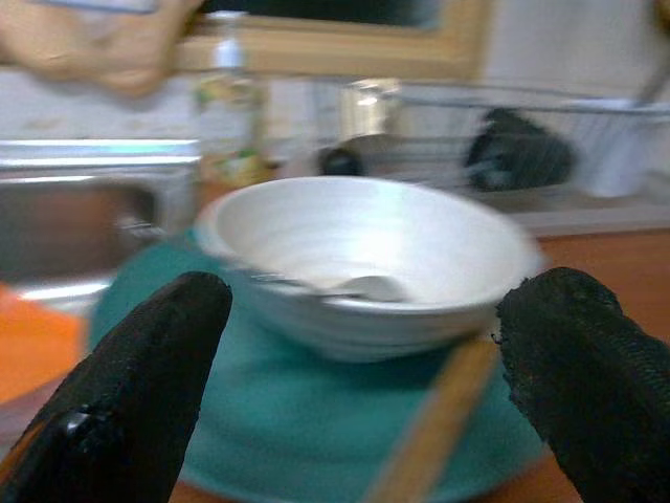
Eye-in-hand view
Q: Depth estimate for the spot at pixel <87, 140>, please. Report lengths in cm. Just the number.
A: 54.1
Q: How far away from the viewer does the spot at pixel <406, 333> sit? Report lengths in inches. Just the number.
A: 6.4
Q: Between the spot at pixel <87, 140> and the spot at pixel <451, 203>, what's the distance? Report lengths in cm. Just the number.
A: 49.2
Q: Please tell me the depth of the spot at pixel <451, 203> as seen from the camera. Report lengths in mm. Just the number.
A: 267
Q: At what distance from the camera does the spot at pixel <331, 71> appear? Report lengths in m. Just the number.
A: 0.594
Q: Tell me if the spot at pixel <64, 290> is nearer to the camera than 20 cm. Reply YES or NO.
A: NO
